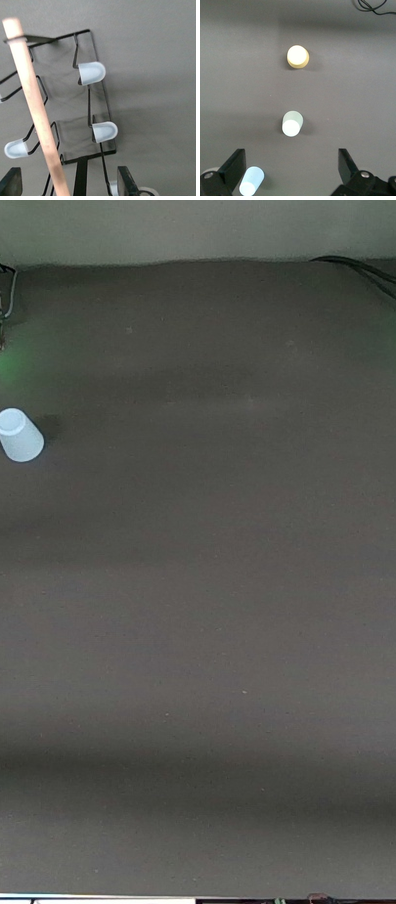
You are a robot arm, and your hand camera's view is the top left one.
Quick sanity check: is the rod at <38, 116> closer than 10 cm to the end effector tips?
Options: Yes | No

Yes

